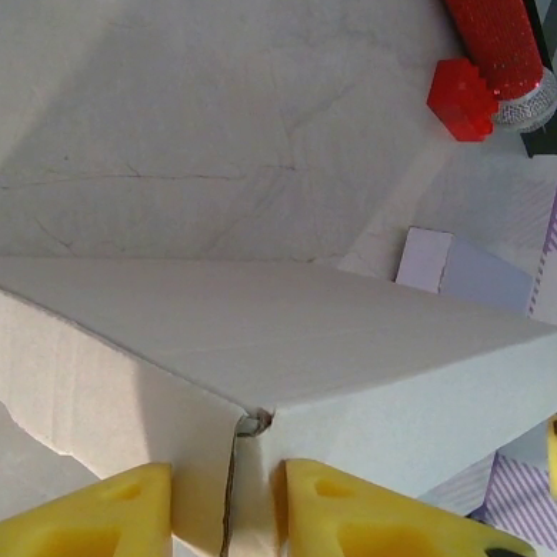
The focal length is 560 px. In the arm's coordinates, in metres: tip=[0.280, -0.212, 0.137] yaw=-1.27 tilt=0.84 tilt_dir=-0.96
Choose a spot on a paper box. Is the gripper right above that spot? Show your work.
Paper box: pixel (220, 370)
Where the gripper would land: (217, 488)
Error right in the image ≈ 0.009 m
Error up in the image ≈ 0.016 m
Image right, in the arm's axes = (cos(yaw), sin(yaw)) = (cos(-1.27), sin(-1.27)) = (0.296, -0.955)
Image up, in the arm's axes = (-sin(yaw), cos(yaw)) = (0.955, 0.296)
Move = error right × image right + error up × image up = 0.009 × (0.296, -0.955) + 0.016 × (0.955, 0.296) = (0.018, -0.004) m
Target = tip + move = (0.280, -0.212) + (0.018, -0.004) = (0.298, -0.216) m
Distance to move = √(0.018² + (-0.004)²) = 0.018 m
Lined up (within 0.02 m)? 0.018 < 0.02, so yes
